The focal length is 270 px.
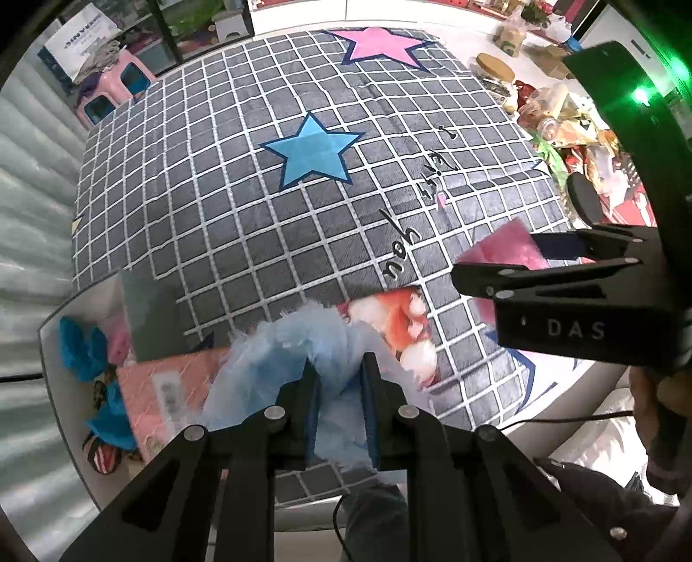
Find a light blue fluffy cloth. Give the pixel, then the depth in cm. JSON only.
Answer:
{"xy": [277, 359], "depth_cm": 10.6}

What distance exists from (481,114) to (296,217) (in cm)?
35.5

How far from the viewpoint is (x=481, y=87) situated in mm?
321

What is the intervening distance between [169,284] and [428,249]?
305 millimetres

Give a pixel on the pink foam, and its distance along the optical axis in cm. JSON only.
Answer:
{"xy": [501, 249], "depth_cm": 14.5}

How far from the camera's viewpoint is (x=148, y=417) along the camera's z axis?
0.383 ft

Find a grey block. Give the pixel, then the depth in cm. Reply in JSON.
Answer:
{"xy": [149, 316], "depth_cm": 20.2}

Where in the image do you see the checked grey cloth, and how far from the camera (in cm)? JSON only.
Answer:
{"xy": [242, 216], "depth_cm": 28.3}

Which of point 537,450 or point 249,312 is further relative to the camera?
point 537,450

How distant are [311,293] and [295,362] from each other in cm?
17.4

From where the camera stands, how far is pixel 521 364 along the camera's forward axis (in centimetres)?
26.9

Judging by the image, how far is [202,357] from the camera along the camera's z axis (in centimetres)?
12.5

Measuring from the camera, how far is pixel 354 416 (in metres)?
0.106

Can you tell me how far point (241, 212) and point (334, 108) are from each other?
0.199 meters

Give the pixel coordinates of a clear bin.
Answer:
(65,355)

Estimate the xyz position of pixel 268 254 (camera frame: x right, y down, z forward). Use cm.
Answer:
(-7.7, -4.3, 27.9)

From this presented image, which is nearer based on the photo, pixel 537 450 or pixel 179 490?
pixel 179 490

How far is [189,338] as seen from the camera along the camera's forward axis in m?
0.264

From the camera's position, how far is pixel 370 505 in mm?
350

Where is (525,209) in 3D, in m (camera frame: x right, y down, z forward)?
(0.269, -0.124, 0.302)

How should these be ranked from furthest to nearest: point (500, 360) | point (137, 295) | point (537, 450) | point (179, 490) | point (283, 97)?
point (537, 450)
point (283, 97)
point (500, 360)
point (137, 295)
point (179, 490)

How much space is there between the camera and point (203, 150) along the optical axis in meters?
0.289
